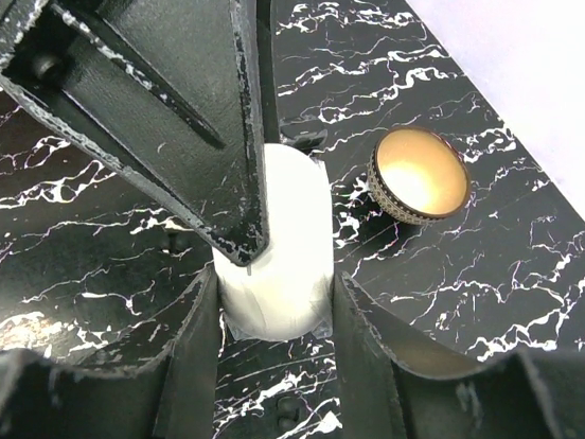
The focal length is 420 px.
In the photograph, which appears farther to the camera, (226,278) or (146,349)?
(226,278)

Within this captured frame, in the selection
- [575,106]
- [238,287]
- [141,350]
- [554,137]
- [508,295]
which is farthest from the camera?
[554,137]

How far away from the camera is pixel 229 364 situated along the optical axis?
35.3 centimetres

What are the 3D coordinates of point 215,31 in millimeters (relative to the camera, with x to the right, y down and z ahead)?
(-19, -46, 101)

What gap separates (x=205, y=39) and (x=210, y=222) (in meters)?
0.048

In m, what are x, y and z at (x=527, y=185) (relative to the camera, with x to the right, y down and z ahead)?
(0.313, -0.046, 0.557)

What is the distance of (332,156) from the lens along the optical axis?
48.5 centimetres

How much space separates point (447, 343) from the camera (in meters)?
0.421

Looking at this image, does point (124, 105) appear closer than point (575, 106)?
Yes

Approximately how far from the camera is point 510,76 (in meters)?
0.575

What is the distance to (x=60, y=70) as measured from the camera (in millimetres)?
106

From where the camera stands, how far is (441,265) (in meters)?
0.461

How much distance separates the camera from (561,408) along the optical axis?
0.031 meters

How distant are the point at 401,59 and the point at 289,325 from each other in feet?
1.817

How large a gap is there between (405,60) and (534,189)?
0.822ft

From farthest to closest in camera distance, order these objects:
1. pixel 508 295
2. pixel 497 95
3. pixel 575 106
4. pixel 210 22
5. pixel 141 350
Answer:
pixel 497 95
pixel 575 106
pixel 508 295
pixel 210 22
pixel 141 350

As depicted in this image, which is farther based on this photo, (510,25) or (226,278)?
(510,25)

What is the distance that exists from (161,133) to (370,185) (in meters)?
0.346

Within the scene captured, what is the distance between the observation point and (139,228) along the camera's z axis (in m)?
0.383

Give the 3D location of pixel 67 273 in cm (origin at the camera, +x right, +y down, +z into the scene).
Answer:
(-19.3, 4.6, 34.8)

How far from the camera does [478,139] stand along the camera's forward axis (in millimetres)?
570

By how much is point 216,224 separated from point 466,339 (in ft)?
1.277

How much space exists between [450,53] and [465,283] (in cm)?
37.2
